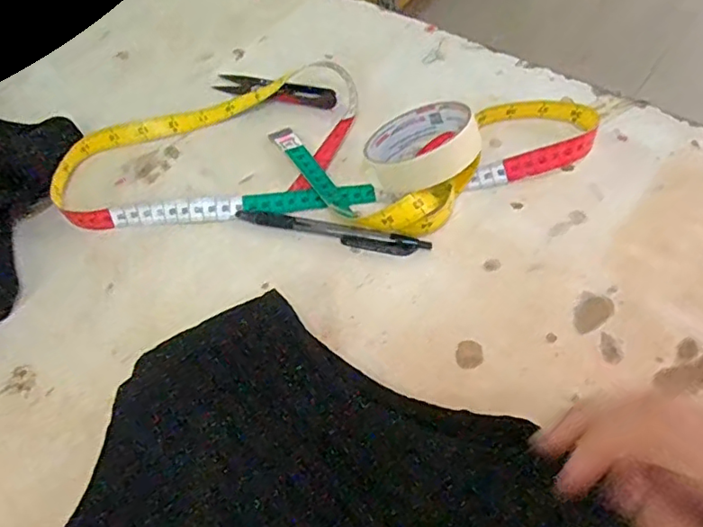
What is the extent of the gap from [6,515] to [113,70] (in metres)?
0.40

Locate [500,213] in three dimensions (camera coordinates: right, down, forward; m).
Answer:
(0.108, -0.036, 0.419)

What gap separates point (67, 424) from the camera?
34.9 centimetres

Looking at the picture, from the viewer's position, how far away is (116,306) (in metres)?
0.40

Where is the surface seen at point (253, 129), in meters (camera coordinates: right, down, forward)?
(-0.082, -0.113, 0.486)

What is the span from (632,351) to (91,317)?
34.9cm

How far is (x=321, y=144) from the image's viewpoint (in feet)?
1.55

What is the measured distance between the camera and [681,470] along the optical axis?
193 mm

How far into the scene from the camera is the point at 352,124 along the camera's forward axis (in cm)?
47.9

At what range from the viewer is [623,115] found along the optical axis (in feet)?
1.52

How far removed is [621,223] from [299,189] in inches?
9.15

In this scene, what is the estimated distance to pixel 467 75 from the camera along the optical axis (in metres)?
0.51

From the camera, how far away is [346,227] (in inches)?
16.25

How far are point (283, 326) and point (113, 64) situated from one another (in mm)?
359

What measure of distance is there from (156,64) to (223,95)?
3.59 inches

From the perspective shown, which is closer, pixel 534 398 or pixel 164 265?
pixel 534 398

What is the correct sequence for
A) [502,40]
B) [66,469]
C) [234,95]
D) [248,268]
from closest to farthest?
[66,469], [248,268], [234,95], [502,40]

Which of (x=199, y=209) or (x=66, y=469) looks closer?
(x=66, y=469)

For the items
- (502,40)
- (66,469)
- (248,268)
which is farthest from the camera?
(502,40)

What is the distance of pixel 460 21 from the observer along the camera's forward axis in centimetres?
177.0

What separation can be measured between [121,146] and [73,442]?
0.811 feet

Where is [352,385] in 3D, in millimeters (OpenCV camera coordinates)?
(1, 75, 355)

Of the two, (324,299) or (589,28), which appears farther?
(589,28)
